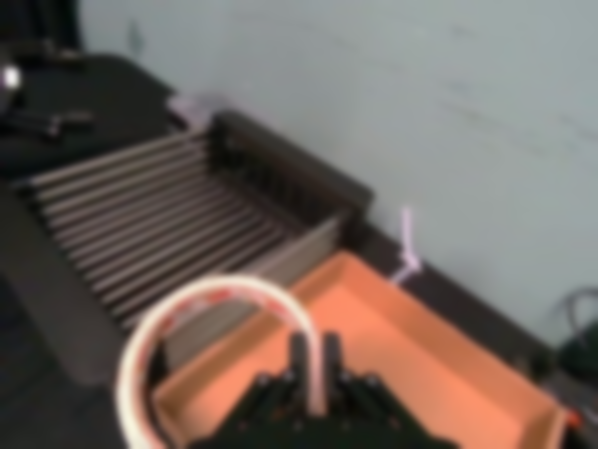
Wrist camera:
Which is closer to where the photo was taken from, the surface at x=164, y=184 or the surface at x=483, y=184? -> surface at x=483, y=184
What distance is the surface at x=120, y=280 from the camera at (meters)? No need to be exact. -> 0.32
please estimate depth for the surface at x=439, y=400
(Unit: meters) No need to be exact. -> 0.28
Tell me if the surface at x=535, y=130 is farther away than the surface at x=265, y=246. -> No.
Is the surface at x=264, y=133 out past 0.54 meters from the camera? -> No.
